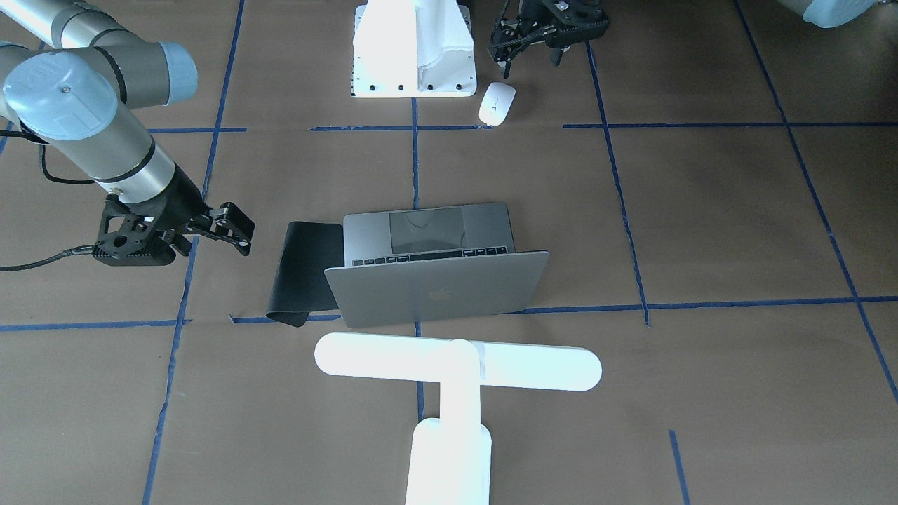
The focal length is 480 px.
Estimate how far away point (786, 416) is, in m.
0.791
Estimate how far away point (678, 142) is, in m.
1.014
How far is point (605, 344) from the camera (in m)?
0.826
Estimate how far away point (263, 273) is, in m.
0.855
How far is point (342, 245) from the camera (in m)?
0.882
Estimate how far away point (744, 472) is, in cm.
75.5
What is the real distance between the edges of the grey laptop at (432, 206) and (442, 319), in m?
0.216
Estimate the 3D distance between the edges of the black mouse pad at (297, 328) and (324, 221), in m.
0.198
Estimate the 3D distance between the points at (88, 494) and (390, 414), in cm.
44.6
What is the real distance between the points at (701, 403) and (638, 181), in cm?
43.1
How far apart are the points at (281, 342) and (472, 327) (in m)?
0.321
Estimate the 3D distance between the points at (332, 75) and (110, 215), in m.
0.510
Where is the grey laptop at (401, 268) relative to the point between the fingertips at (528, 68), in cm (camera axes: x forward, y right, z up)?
-14.1, -19.3, -32.4
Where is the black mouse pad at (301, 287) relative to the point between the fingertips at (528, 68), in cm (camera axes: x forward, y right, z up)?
4.6, -38.6, -36.1
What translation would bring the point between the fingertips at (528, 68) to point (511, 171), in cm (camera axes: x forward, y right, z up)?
17.5, -0.7, -13.8
